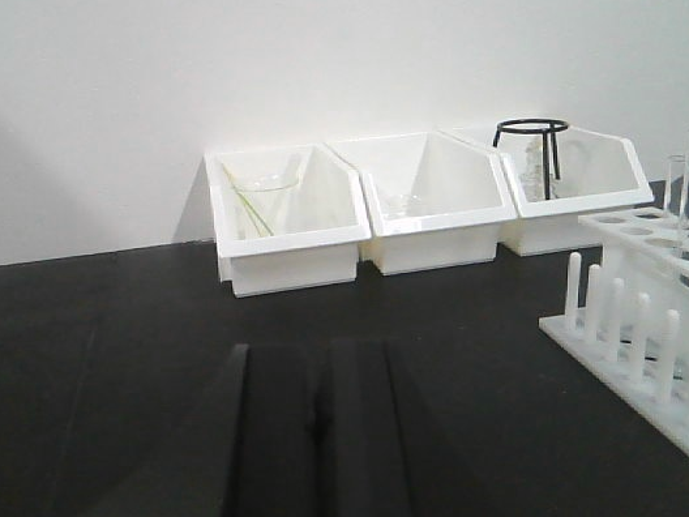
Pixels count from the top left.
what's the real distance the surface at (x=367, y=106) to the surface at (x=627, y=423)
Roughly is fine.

Approximately 53 cm

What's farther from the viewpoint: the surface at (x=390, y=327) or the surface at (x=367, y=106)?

The surface at (x=367, y=106)

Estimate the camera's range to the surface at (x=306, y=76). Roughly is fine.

Approximately 80 cm

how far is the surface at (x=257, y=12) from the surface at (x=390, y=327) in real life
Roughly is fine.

Approximately 43 cm

